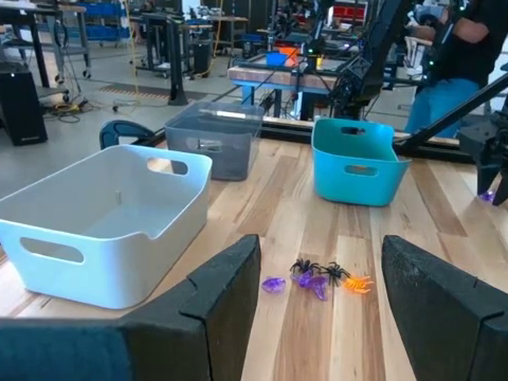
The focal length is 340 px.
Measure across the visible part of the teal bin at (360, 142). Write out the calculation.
Physical size ≈ 12.7 cm
Edges: (315, 158), (406, 168)
Apparent size = √((406 − 315)² + (168 − 158)²) = 92 px
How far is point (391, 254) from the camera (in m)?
0.10
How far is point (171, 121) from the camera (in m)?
0.54
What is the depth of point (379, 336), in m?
0.30
